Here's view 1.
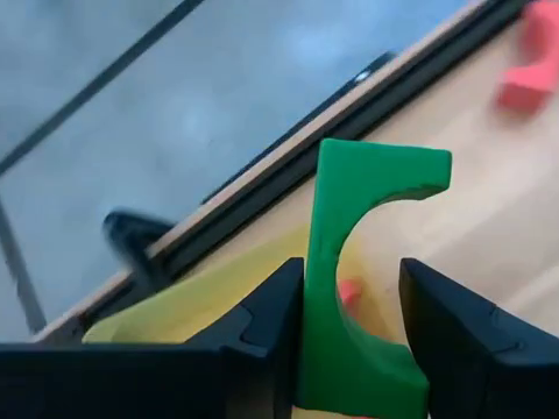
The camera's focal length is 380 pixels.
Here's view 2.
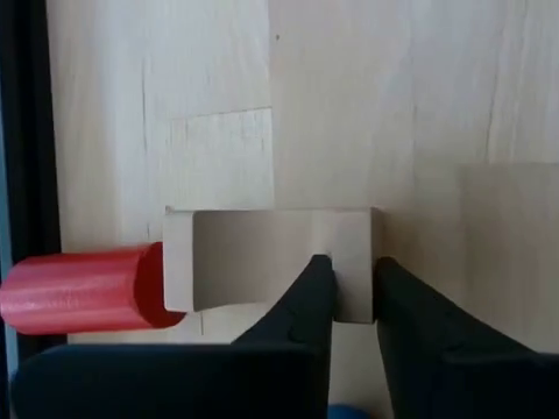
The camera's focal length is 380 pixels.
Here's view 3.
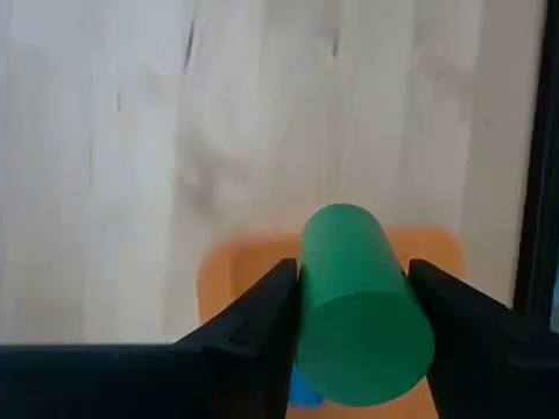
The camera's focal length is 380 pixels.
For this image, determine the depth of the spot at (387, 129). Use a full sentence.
The z-distance from the camera to the spot at (387, 129) is 23.7 cm.
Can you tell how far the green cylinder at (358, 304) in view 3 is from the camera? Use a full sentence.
The distance from the camera to the green cylinder at (358, 304) in view 3 comes out to 7.8 cm.
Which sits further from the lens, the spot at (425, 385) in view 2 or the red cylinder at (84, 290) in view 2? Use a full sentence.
Comparing the spot at (425, 385) in view 2 and the red cylinder at (84, 290) in view 2, the more distant object is the red cylinder at (84, 290) in view 2.
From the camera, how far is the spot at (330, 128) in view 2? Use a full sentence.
The estimated depth of the spot at (330, 128) in view 2 from the camera is 11.7 cm.
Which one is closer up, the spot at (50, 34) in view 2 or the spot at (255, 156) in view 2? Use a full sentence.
The spot at (50, 34) in view 2 and the spot at (255, 156) in view 2 differ in depth, and the closer of them is the spot at (255, 156) in view 2.
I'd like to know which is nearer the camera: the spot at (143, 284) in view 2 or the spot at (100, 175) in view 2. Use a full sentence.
Comparing the spot at (143, 284) in view 2 and the spot at (100, 175) in view 2, the smaller distance from the camera belongs to the spot at (143, 284) in view 2.
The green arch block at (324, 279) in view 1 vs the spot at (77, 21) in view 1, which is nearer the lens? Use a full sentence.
Of the spot at (77, 21) in view 1 and the green arch block at (324, 279) in view 1, the one nearer the lens is the green arch block at (324, 279) in view 1.
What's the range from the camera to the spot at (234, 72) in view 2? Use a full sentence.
The camera sees the spot at (234, 72) in view 2 at a depth of 12.8 cm.
